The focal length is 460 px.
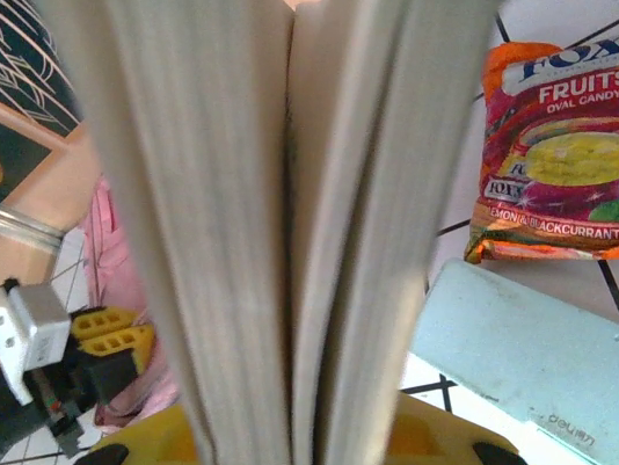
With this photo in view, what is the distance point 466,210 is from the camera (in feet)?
1.03

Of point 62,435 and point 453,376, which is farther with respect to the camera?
point 62,435

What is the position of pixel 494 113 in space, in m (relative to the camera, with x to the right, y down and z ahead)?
(0.120, -0.078, 0.301)

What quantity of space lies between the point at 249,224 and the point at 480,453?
0.04 meters

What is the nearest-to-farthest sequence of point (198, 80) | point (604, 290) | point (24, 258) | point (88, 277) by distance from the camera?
1. point (198, 80)
2. point (604, 290)
3. point (88, 277)
4. point (24, 258)

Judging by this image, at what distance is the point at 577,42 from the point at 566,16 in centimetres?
2.8

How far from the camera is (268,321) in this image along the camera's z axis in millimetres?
52

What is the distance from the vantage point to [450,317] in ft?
0.87

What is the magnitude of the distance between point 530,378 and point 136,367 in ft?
0.92

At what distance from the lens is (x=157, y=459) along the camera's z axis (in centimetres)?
6.0

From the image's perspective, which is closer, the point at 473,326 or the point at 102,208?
the point at 473,326

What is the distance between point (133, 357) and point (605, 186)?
0.33 m

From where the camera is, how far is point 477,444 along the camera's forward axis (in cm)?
6.4

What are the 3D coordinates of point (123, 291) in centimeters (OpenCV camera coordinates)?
(-19.6, 6.2, 47.3)

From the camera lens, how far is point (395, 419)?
0.07 metres

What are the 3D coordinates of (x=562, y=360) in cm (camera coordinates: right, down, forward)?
(12.0, 6.0, 22.2)

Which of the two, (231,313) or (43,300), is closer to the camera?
(231,313)

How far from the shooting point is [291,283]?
0.06 metres

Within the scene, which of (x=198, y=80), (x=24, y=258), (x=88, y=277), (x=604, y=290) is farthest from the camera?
(x=24, y=258)

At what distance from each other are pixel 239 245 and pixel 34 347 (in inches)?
11.54

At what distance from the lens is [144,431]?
6.6cm

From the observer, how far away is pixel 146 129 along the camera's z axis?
0.04 meters

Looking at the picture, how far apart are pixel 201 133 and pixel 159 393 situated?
15.12 inches
